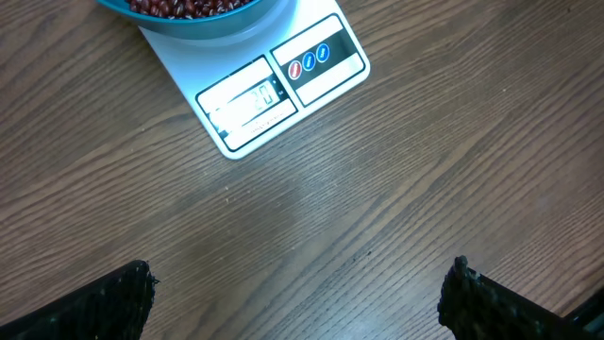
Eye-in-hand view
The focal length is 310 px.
What's the range from the camera to the point at (482, 306)?
7.6 cm

Is it more than 20 cm from the camera to the point at (330, 62)?
Yes

For this image, determine the depth of the point at (361, 135).
28.7 cm

Depth of the point at (393, 302) from the viewer?
28.7 cm

